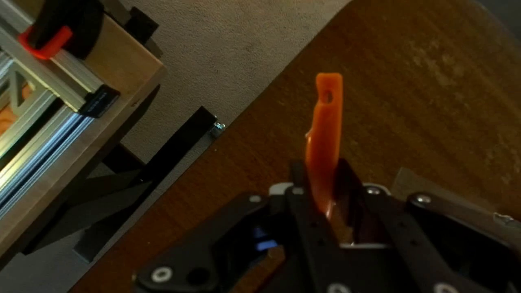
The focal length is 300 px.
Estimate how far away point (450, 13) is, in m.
0.36
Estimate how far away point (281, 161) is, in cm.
34.4
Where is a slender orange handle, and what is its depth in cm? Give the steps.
Position in the image: (322, 149)
Opposite edges: (307, 143), (339, 146)
Apparent span = √((339 − 307)² + (146 − 143)²) = 32 px
Physical span ≈ 1.7 cm
Depth = focal length × physical span ÷ apparent span = 300 × 1.7 ÷ 32 = 15.9 cm
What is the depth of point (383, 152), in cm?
35.6
